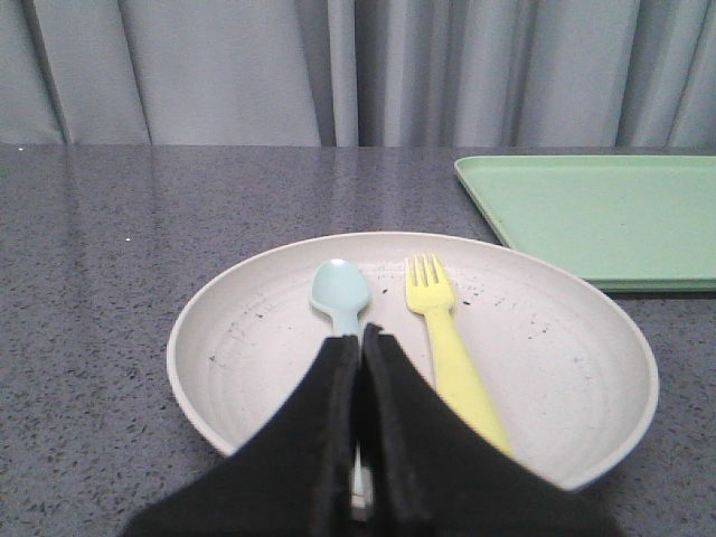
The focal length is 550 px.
**Question:** Please give distance of the off-white speckled plate at <538, 335> from the yellow fork at <448, 347>. Reply in plain English.
**Answer:** I'd say 5.2 centimetres.

**Question:** the depth at the yellow fork at <448, 347>? Reply in plain English.
**Answer:** It's roughly 25.9 centimetres from the lens.

**Question:** Estimate the camera's range to the point at <511, 349>. Reply in plain English.
**Answer:** 26.9 centimetres from the camera.

**Question:** checking depth order, the point at <219, 402> or the off-white speckled plate at <538, 335> nearer the camera? Reply in plain English.
**Answer:** The point at <219, 402>, I think.

